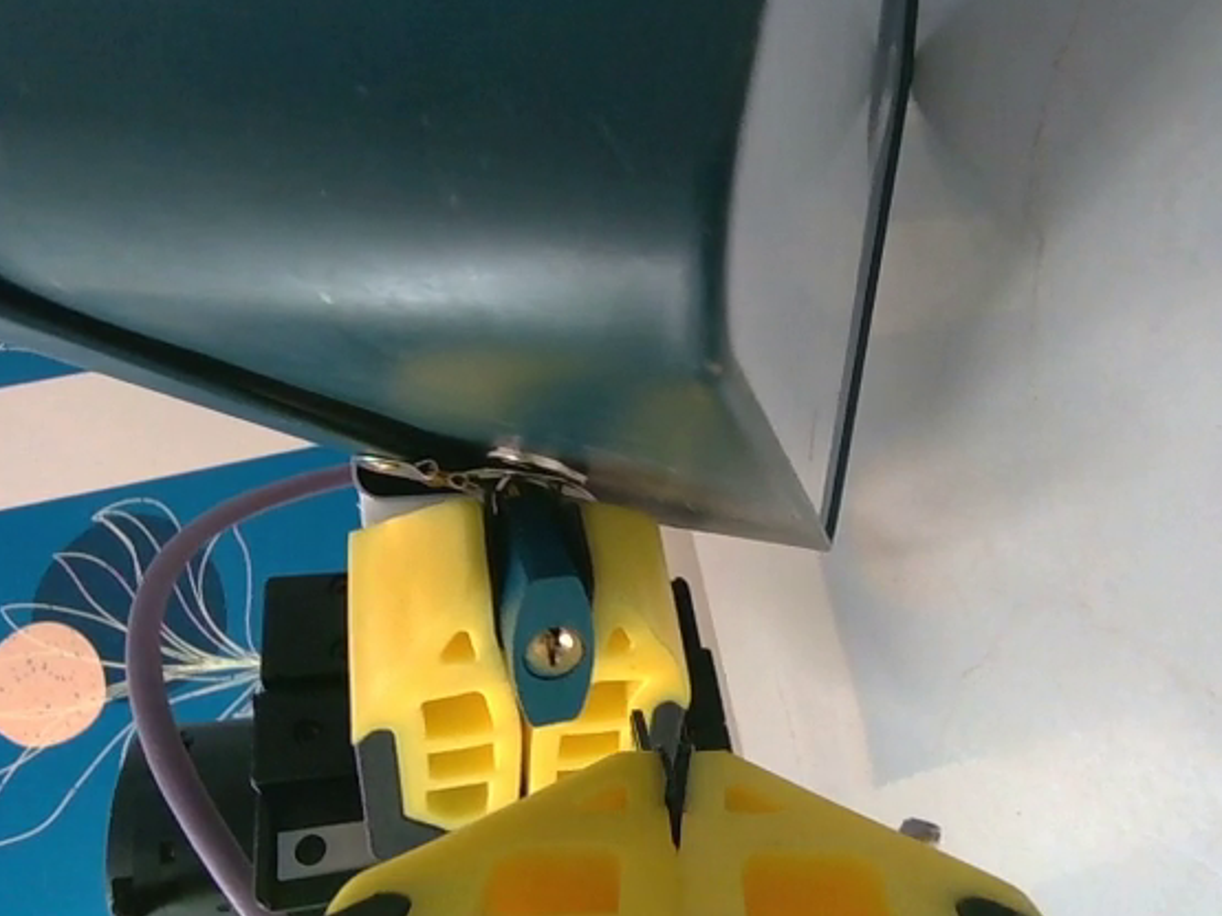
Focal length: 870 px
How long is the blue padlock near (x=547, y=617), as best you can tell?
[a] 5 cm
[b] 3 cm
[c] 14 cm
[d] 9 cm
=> [b]
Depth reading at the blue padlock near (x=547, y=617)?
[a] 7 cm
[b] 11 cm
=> [b]
